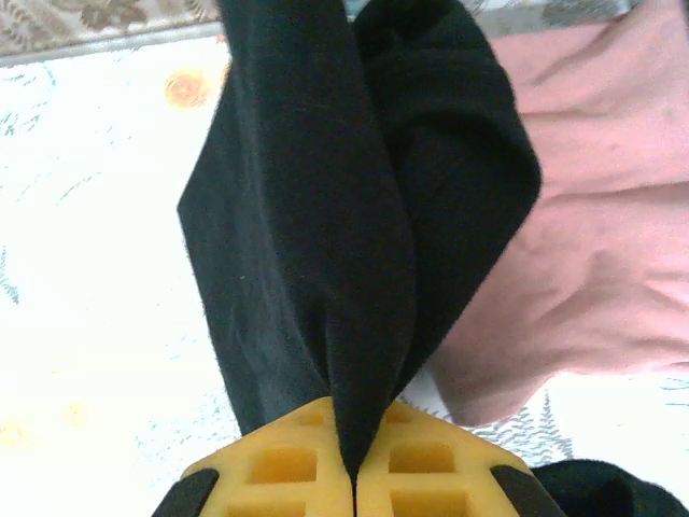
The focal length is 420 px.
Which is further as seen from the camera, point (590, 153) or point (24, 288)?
point (24, 288)

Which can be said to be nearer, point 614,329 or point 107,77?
point 614,329

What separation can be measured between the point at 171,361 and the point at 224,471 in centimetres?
24.7

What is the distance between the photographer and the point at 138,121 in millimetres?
309

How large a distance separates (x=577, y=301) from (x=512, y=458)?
196 millimetres

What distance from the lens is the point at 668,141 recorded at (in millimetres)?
241

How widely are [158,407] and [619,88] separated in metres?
0.35

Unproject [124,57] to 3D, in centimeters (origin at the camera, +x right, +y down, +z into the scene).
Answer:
(-17.0, -15.3, 31.7)

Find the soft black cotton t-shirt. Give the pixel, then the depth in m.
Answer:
(313, 215), 0.094 m

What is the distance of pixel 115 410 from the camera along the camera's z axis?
28.0 cm

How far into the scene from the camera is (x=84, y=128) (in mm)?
309

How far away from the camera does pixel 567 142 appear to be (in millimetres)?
241

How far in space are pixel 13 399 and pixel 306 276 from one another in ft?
1.00

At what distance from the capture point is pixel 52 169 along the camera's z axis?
1.002 feet

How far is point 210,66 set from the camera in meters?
0.31

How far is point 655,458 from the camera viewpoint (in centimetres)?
27.0

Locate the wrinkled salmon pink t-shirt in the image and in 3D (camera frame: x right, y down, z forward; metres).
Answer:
(603, 215), at (0.145, -0.024, 0.237)

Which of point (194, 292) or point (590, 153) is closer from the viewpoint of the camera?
point (590, 153)

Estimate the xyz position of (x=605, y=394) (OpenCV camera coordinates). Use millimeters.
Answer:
(171, 91, 276)
